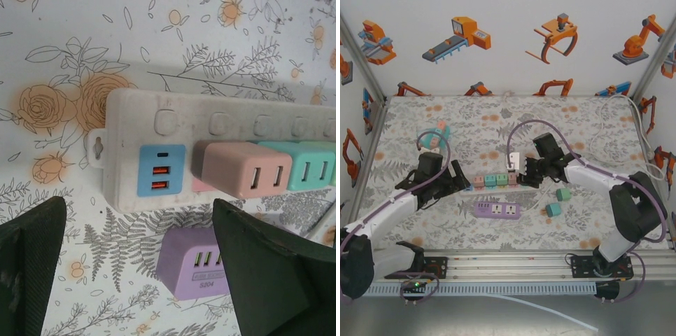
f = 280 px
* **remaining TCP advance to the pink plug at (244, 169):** 14 millimeters
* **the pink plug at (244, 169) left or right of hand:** right
